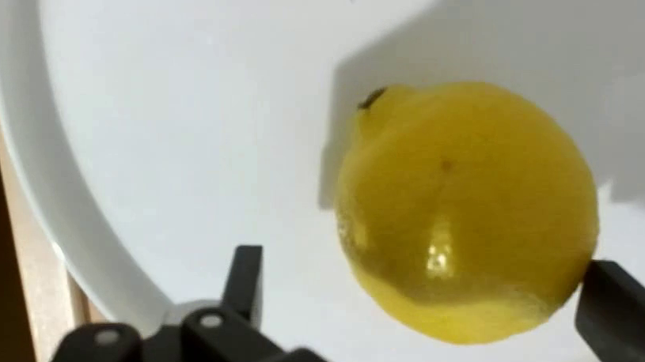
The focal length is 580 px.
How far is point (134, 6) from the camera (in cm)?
16.5
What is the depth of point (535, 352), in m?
0.21
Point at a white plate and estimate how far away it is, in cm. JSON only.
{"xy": [194, 99], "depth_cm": 17.4}
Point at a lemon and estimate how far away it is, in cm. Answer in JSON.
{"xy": [467, 215], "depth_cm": 13.5}
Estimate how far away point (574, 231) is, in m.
0.14
